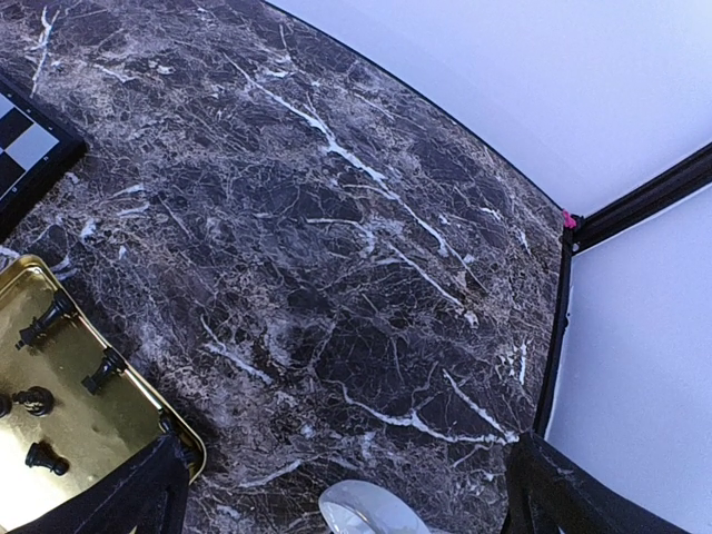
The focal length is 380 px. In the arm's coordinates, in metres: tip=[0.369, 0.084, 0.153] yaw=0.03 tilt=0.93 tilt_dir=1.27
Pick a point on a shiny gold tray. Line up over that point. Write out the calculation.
Shiny gold tray: pixel (95, 431)
Spot straight below the gripper: (255, 438)
Gap right in the image ≈ -0.098 m
Gap up in the image ≈ -0.006 m
Image right, in the arm's axes = (cos(yaw), sin(yaw)) = (cos(0.03), sin(0.03)) = (1.000, 0.030)
Image up, in the arm's axes = (-sin(yaw), cos(yaw)) = (-0.030, 1.000)
Move = gap right × image right + gap up × image up = -0.098 × (1.000, 0.030) + (-0.006) × (-0.030, 1.000) = (-0.098, -0.009) m
New position = tip + move = (0.369, 0.084) + (-0.098, -0.009) = (0.271, 0.075) m
Distance to move = √((-0.098)² + (-0.009)²) = 0.098 m
Lined up to begin with (within 0.02 m)? 0.098 ≥ 0.02, so no
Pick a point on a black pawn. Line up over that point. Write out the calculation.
Black pawn: pixel (112, 362)
Spot straight below the gripper: (255, 438)
Gap right in the image ≈ -0.088 m
Gap up in the image ≈ 0.035 m
Image right, in the arm's axes = (cos(yaw), sin(yaw)) = (cos(0.03), sin(0.03)) = (1.000, 0.030)
Image up, in the arm's axes = (-sin(yaw), cos(yaw)) = (-0.030, 1.000)
Move = gap right × image right + gap up × image up = -0.088 × (1.000, 0.030) + 0.035 × (-0.030, 1.000) = (-0.089, 0.032) m
New position = tip + move = (0.369, 0.084) + (-0.089, 0.032) = (0.280, 0.116) m
Distance to move = √((-0.089)² + 0.032²) = 0.095 m
Lined up to begin with (within 0.02 m)? 0.095 ≥ 0.02, so no
